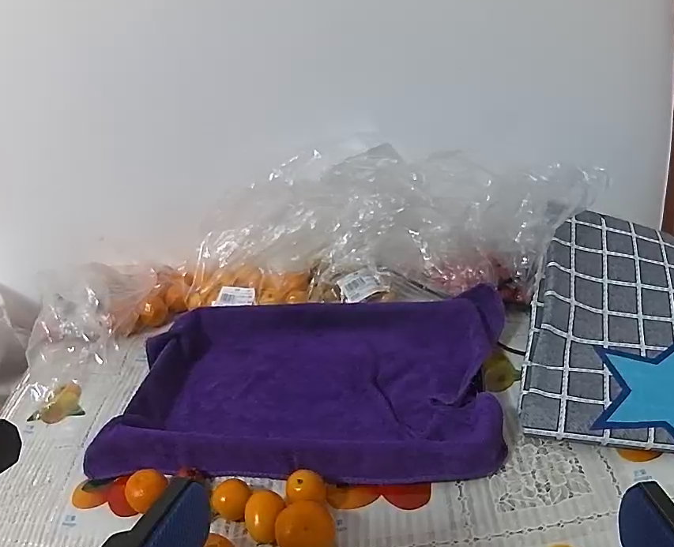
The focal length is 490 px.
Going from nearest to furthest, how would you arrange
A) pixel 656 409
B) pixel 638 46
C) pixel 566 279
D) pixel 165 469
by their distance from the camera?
pixel 656 409
pixel 165 469
pixel 566 279
pixel 638 46

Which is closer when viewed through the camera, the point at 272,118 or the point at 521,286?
the point at 521,286

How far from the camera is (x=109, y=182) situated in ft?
2.21

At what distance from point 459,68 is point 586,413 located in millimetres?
458

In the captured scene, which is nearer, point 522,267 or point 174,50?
point 522,267

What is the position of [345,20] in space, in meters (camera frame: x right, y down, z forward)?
(0.000, -0.330, 0.573)

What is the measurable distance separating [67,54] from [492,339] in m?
0.70

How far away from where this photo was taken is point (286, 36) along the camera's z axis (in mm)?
584

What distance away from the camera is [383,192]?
0.60 m

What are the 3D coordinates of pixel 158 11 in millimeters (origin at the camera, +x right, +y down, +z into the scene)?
(-256, -365, 570)

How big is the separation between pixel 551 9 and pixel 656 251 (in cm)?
35.2

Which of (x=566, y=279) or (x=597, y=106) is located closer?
(x=566, y=279)

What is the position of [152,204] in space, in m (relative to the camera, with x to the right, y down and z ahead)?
(-0.275, -0.109, 0.686)

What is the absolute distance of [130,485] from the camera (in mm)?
354

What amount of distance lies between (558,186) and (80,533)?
0.61 metres

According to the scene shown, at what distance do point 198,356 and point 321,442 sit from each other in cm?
23.7

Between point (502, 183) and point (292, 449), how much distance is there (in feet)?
1.10

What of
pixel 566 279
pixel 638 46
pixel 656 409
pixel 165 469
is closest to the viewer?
pixel 656 409

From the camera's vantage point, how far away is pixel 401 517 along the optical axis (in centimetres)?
32.5

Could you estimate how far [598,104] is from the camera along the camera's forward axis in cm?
58.9

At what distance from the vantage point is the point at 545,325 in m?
0.44

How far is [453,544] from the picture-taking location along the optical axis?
0.30 metres

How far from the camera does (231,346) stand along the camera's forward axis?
554 mm
